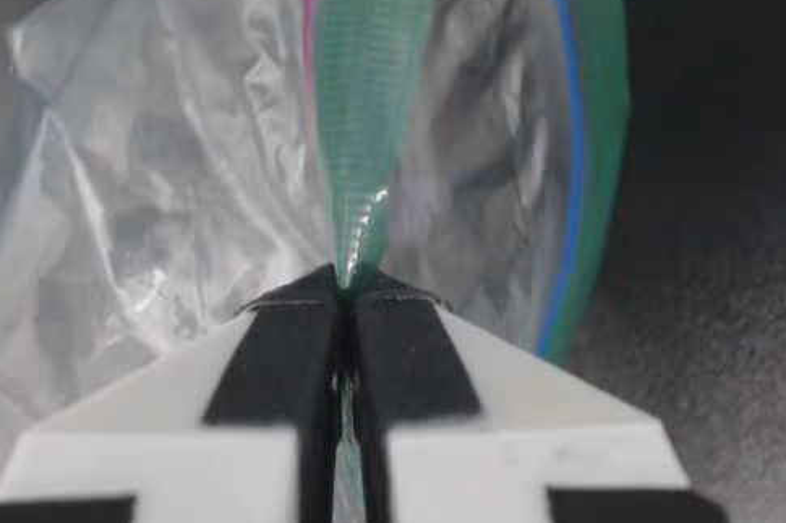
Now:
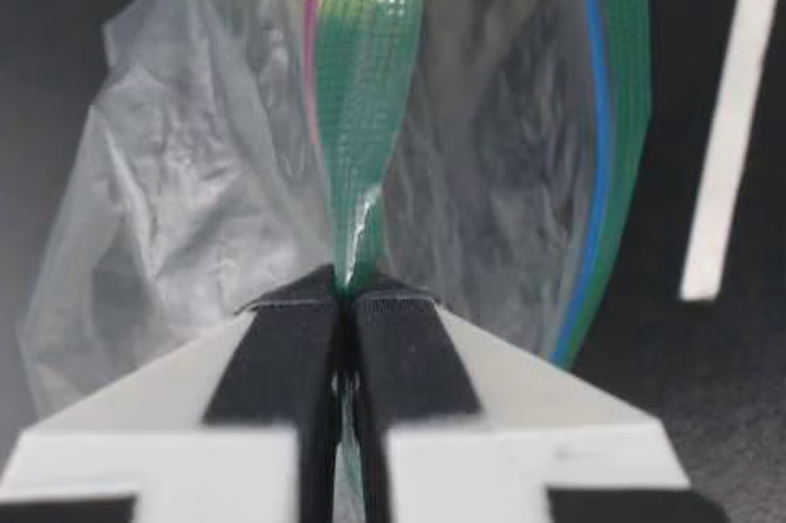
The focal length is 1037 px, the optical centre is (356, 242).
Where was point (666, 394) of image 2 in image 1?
[785, 358]
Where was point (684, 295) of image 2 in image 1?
out of view
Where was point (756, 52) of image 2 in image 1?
out of view
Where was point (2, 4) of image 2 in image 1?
out of view
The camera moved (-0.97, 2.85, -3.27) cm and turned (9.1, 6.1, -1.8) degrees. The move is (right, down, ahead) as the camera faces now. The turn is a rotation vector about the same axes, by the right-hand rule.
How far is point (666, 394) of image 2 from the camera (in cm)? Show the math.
Same point in image 1: (785, 358)
Lens distortion: small
With the camera's turn undone = (785, 358) rotated by (-9.1, -6.1, 1.8) degrees = (665, 533)
Shift in y = 533 - 394 = 139 px
Pixels from centre = 533 - 242 = 291 px
Depth = (focal length · move down - pixels from centre · move ahead) / shift = (1037 · 2.85 - 291 · (-3.27)) / 139 = (2955.45 - (-951.57)) / 139 = 3907.02 / 139 = 28.1 cm
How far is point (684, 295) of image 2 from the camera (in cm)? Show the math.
Same point in image 1: out of view, so can't triangulate
Estimated depth ≈ 28.1 cm
